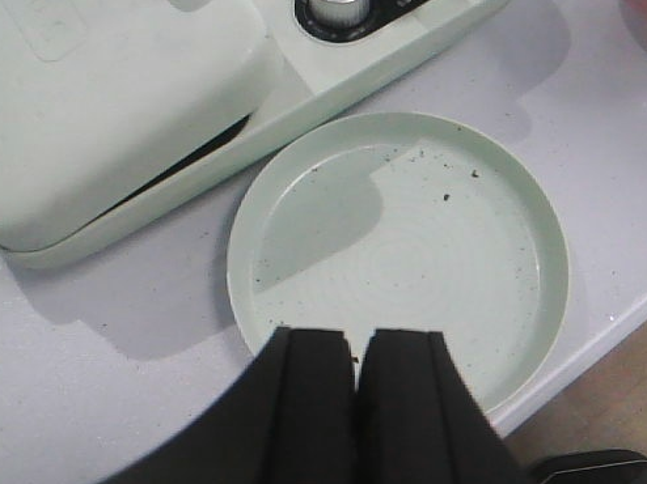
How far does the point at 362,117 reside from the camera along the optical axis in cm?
37.6

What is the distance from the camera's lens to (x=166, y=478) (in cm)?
7.2

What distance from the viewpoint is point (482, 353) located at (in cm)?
33.9

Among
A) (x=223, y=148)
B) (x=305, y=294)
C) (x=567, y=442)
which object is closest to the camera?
(x=223, y=148)

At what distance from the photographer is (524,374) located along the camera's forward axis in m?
0.32

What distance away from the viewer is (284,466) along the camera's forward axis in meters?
0.08

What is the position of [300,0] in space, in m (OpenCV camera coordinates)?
(-0.013, -0.135, 0.359)

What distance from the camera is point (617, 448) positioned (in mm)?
1032

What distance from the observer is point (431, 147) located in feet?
1.26

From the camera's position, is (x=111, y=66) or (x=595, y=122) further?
(x=595, y=122)

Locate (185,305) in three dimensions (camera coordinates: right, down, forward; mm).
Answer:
(-76, 35, 362)

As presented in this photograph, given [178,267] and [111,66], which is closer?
[111,66]

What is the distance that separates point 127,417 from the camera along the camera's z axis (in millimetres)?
342

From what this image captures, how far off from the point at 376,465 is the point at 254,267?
286 millimetres

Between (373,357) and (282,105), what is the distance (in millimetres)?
254

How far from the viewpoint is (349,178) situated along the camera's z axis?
0.38 meters

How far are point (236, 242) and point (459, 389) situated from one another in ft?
0.87

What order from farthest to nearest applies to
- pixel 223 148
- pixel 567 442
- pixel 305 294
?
1. pixel 567 442
2. pixel 305 294
3. pixel 223 148

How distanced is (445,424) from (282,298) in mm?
271

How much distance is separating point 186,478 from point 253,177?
32.4 centimetres

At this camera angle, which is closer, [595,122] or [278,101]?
[278,101]

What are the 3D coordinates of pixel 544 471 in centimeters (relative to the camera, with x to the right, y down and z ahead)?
(34.6, 36.0, 100.3)

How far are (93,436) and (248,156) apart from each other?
16.5cm
